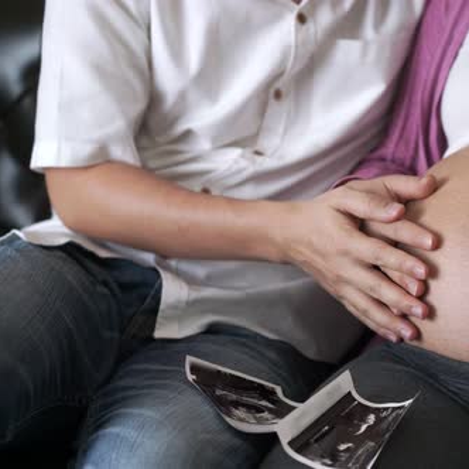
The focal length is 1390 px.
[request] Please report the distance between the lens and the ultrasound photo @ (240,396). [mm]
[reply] Depth: 1295 millimeters.
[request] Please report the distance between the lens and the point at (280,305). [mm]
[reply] Depth: 1473 millimeters.
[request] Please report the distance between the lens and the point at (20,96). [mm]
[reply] Depth: 1624 millimeters.
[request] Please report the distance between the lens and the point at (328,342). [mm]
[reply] Depth: 1508 millimeters.
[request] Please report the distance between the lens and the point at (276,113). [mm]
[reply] Depth: 1470 millimeters.
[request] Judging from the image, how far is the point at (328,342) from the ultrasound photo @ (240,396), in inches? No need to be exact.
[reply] approx 9 inches
